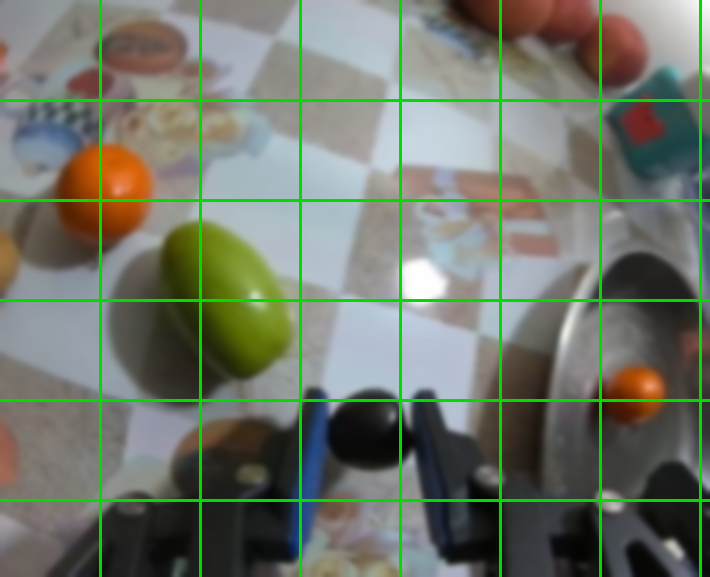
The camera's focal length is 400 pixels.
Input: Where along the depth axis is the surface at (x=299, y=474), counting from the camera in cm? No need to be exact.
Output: approximately 8cm
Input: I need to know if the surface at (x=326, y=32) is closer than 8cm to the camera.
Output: no
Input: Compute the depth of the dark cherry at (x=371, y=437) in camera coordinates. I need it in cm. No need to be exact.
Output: approximately 11cm
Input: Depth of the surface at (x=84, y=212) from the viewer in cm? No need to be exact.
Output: approximately 10cm
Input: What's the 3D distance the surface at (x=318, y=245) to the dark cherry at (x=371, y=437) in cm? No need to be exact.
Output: approximately 8cm
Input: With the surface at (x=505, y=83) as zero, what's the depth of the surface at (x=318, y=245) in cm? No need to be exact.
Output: approximately -7cm
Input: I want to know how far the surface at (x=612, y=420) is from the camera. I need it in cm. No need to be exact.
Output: approximately 19cm
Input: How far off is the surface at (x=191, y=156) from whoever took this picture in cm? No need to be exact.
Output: approximately 15cm
